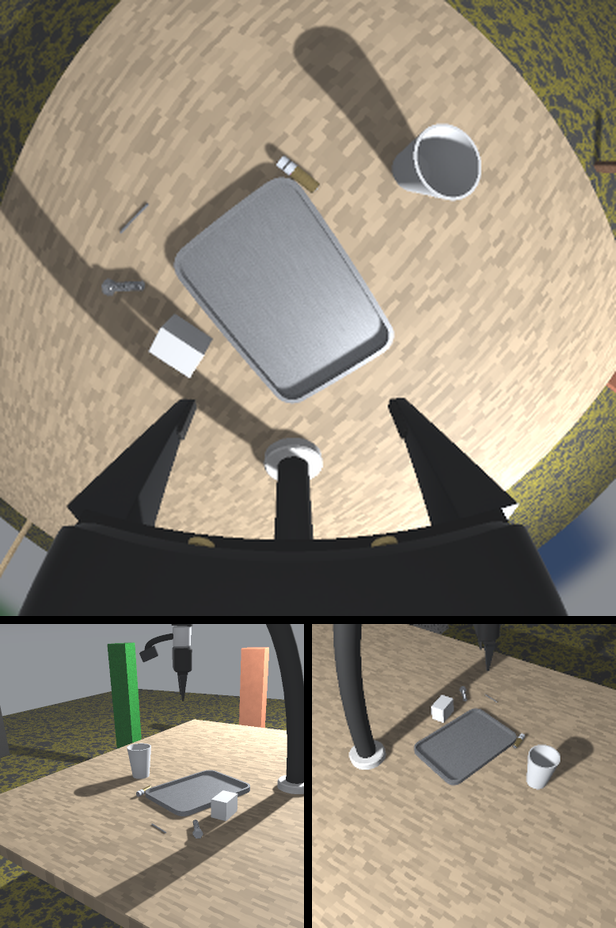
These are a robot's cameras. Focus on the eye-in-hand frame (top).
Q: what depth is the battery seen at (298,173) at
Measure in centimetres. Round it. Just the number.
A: 30
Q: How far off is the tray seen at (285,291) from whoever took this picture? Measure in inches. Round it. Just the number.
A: 14
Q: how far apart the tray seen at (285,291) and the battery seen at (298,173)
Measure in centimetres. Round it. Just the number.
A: 13
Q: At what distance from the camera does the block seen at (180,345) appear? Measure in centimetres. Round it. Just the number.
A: 32
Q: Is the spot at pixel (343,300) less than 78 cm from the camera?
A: Yes
